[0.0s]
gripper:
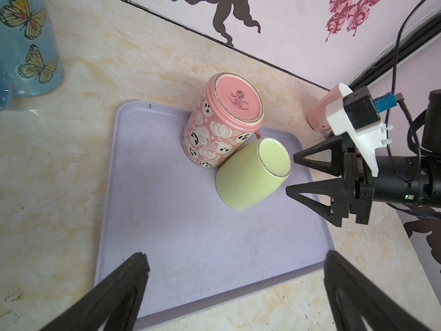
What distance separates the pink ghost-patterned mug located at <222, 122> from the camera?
I'd estimate 21.3 centimeters.
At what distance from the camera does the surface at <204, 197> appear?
Roughly 28.5 centimeters from the viewpoint.
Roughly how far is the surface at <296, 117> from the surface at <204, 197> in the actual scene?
My estimate is 35.6 centimeters.
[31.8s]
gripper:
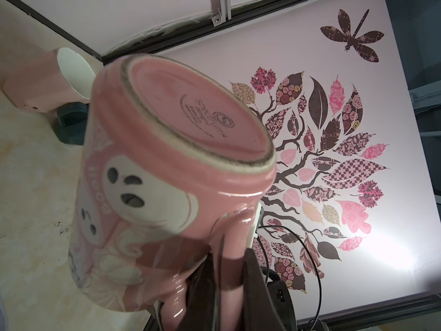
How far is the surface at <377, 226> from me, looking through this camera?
Roughly 63.5 centimeters from the viewpoint.
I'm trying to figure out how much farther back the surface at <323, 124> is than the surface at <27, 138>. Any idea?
by 31.1 centimeters
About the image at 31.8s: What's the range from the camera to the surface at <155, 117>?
Estimated at 6.3 centimeters.
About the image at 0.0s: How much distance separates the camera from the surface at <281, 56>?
About 57.1 centimeters from the camera.
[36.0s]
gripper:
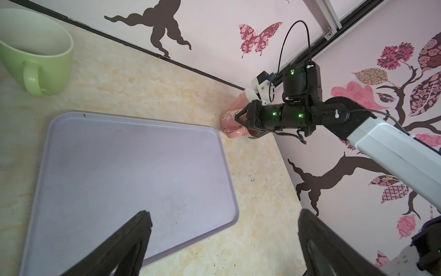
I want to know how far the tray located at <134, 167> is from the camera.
Roughly 31.8 centimeters from the viewpoint.
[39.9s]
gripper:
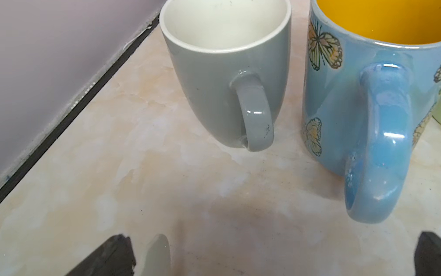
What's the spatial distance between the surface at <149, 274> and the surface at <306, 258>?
About 8.7 centimeters apart.
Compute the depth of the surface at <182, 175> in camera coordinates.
Roughly 22.7 centimeters.
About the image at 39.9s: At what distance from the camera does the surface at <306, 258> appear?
I'd estimate 18.2 centimeters.
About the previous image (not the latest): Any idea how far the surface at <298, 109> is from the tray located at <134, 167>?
About 35.8 centimeters apart.
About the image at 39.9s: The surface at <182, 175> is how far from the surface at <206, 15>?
Around 10.9 centimeters.
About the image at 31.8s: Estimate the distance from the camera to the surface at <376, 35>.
I'd estimate 59.2 centimeters.
